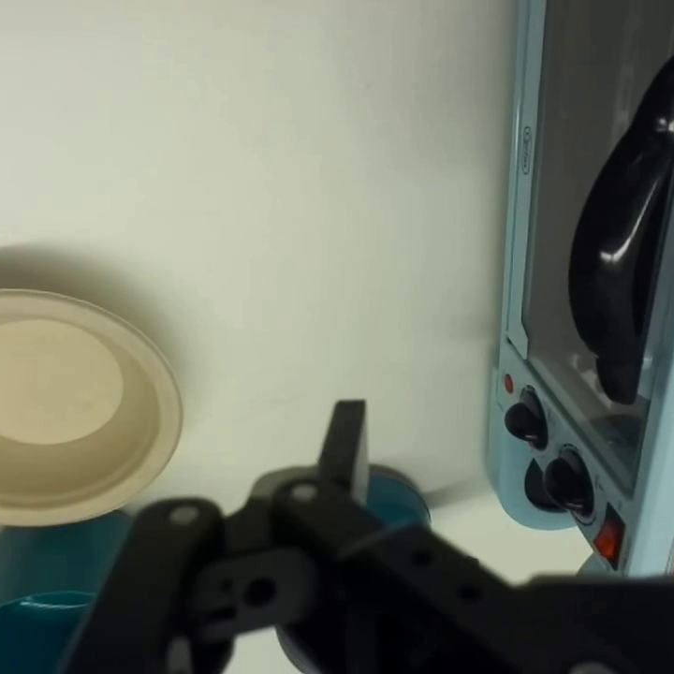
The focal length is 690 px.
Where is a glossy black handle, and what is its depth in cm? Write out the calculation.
Location: (622, 223)
Opposite edges: (582, 214), (664, 230)
Apparent span = √((664 - 582)² + (230 - 214)²) = 84 px
True span ≈ 2.9 cm
Distance = focal length · true span / apparent span = 690 · 2.9 / 84 = 23.8 cm
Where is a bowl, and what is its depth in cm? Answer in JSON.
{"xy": [22, 408], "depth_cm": 40.6}
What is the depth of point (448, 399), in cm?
50.0
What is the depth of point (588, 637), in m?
0.08
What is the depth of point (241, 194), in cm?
37.9
